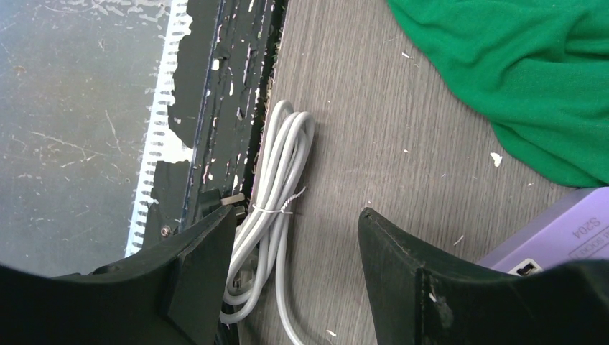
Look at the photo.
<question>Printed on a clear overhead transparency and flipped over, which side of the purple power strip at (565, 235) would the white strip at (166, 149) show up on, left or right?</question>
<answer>right</answer>
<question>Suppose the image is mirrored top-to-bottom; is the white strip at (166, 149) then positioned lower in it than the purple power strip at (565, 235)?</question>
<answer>yes</answer>
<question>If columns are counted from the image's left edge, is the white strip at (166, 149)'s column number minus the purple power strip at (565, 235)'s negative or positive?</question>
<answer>negative</answer>
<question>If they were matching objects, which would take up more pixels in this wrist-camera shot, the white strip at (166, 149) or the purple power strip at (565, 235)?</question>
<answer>the purple power strip</answer>
